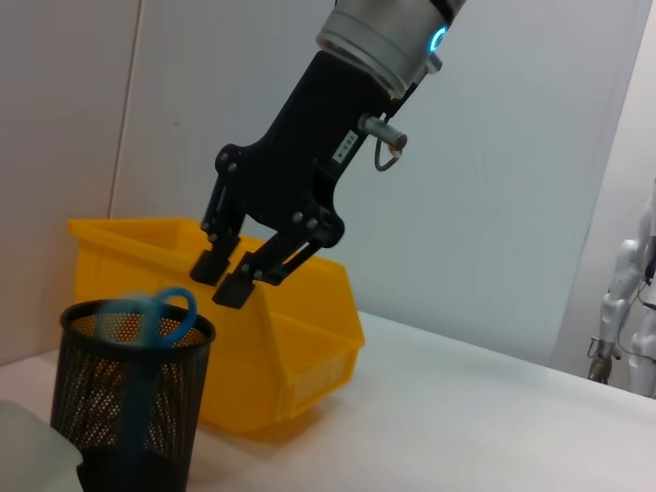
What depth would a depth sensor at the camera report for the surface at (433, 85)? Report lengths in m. about 0.840 metres
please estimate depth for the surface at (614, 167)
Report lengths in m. about 2.333 metres
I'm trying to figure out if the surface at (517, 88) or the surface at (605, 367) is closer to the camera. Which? the surface at (517, 88)
